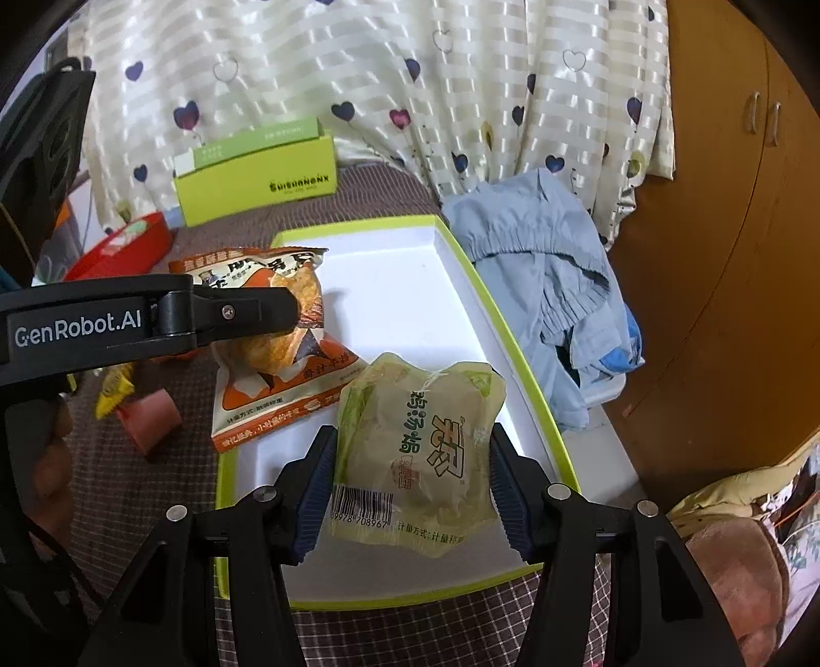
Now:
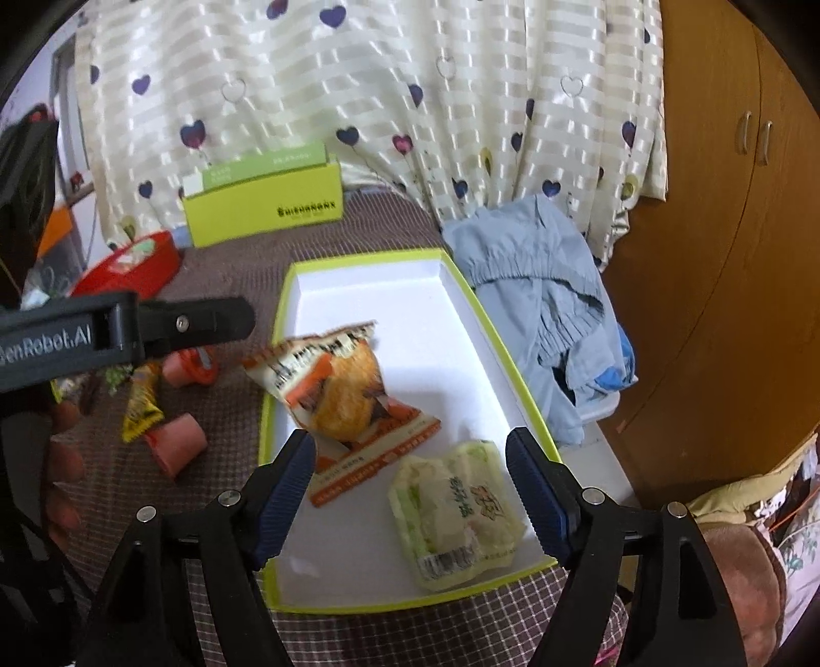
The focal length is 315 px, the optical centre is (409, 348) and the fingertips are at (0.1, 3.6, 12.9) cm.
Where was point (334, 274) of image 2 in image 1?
[322, 242]
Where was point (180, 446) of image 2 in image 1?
[153, 422]
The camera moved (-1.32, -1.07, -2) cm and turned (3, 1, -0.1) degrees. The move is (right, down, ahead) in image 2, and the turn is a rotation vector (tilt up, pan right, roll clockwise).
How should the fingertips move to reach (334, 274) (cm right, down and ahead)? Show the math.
Same point in image 1: (322, 242)
Lens distortion: too large to triangulate
Estimated depth ≈ 29.4 cm
Right of the camera ≈ -7.2 cm
Down from the camera ≈ -7.2 cm
Offset = (right, down, depth) - fingertips = (-7.2, -7.2, 29.4) - (0.1, 3.6, 12.9) = (-7.3, -10.8, 16.5) cm
Is that point where the fingertips would close? no
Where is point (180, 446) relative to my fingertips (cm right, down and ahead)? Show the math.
Same point in image 1: (153, 422)
Lens distortion: too large to triangulate
Estimated depth ≈ 16.2 cm
Right of the camera ≈ -15.2 cm
Down from the camera ≈ 6.5 cm
Offset = (right, down, depth) - fingertips = (-15.2, 6.5, 16.2) - (0.1, 3.6, 12.9) = (-15.3, 2.9, 3.3) cm
Is that point where the fingertips would close? no
